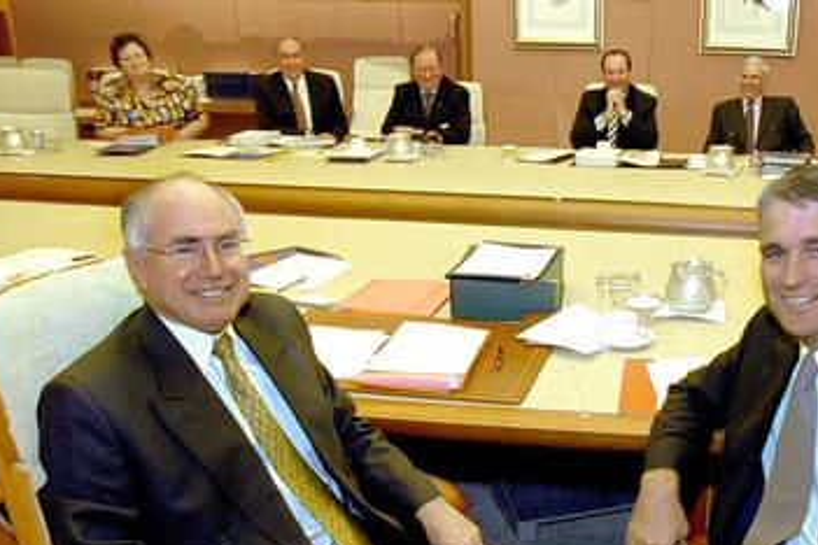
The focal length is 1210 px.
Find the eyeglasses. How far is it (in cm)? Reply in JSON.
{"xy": [201, 248], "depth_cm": 178.5}
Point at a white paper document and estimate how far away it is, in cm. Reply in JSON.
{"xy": [3, 271], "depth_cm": 261.9}
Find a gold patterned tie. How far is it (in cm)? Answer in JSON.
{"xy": [297, 466], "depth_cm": 189.3}
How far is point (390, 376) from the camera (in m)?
2.108
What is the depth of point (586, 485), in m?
3.242
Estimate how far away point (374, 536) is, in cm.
199.3
